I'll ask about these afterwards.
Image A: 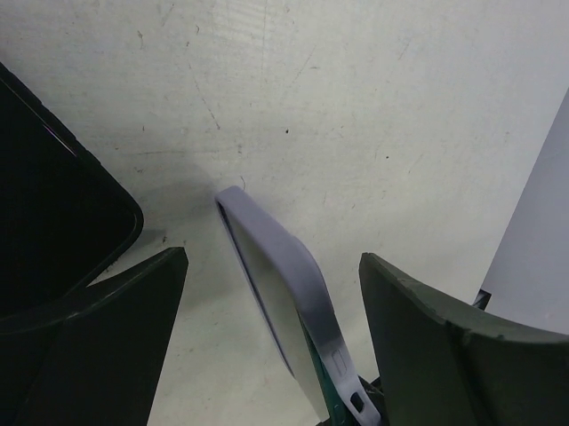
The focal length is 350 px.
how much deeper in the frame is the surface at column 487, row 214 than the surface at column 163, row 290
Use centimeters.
36.3
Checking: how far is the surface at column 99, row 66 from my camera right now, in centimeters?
11.9
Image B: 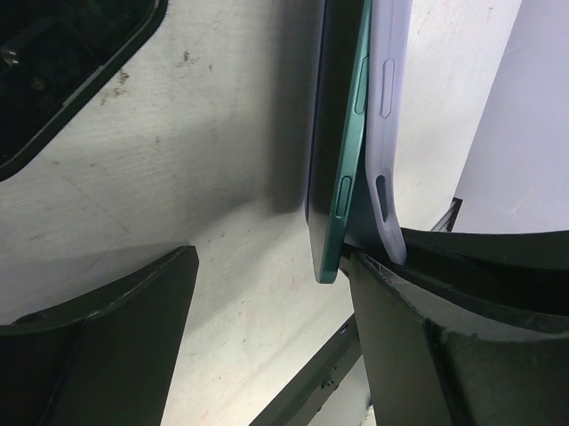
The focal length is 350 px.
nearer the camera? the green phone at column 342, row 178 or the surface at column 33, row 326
surface at column 33, row 326
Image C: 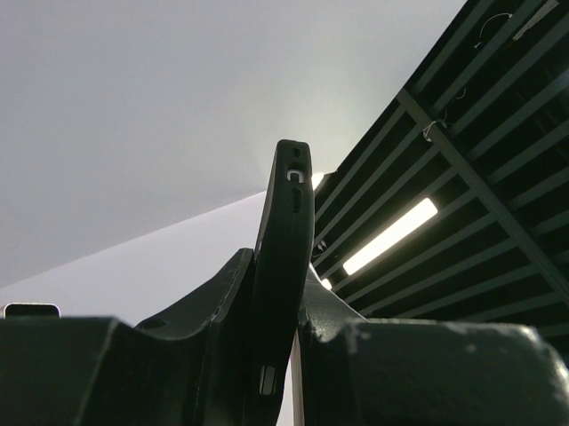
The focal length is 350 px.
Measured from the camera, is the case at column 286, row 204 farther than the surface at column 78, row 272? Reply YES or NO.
NO
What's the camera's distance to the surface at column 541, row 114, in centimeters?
144.5
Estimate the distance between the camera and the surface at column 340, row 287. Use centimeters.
310.0
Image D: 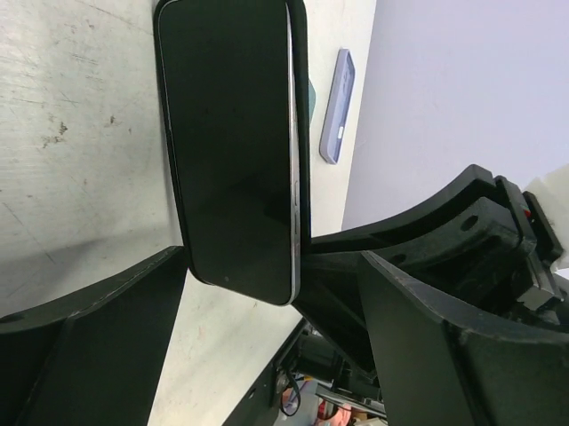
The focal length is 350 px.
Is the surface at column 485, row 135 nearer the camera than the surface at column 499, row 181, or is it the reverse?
surface at column 499, row 181
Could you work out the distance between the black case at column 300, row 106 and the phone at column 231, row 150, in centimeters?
3.9
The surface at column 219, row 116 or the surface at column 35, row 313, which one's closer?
surface at column 35, row 313
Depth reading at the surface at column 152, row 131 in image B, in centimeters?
11.6
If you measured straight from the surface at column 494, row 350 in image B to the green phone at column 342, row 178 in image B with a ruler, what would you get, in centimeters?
9.4
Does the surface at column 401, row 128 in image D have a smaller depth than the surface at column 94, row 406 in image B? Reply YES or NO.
NO
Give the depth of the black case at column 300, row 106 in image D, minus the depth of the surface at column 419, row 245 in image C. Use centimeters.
-212.6
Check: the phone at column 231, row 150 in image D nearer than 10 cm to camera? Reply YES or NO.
NO
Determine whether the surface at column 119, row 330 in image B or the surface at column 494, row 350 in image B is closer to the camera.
surface at column 494, row 350 in image B
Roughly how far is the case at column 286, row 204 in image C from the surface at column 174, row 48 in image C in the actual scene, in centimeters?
48.9
